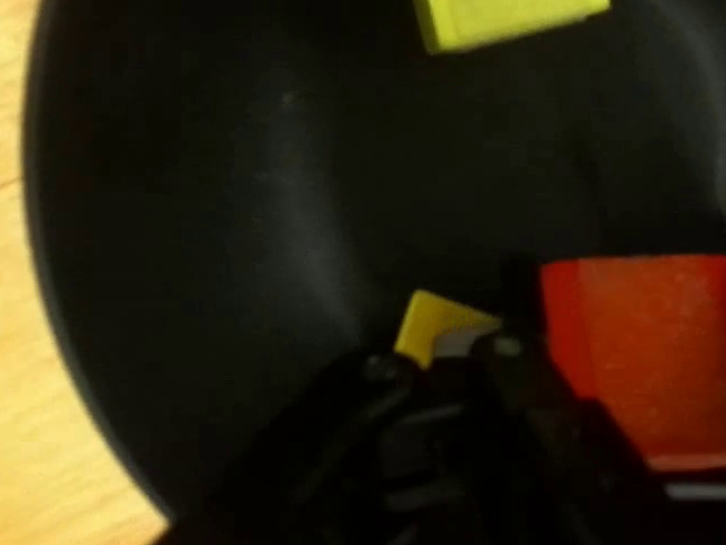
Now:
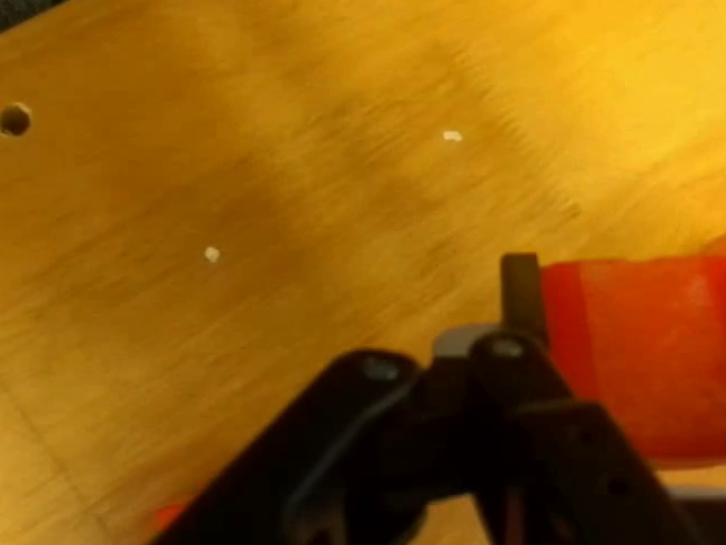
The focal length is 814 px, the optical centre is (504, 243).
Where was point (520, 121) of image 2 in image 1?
out of view
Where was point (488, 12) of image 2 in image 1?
out of view
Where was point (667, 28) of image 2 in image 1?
out of view
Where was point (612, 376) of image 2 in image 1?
moved
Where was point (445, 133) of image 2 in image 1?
out of view
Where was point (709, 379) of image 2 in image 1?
moved
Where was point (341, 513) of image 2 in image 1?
on the gripper
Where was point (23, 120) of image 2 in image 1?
out of view
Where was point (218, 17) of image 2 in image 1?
out of view
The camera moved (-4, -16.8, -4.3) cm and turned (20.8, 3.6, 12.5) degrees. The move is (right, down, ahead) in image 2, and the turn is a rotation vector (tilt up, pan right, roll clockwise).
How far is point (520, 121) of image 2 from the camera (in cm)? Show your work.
In image 1: out of view, so can't triangulate
Depth ≈ 26.9 cm
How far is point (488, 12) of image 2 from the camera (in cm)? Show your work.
In image 1: out of view, so can't triangulate
Depth ≈ 27.4 cm
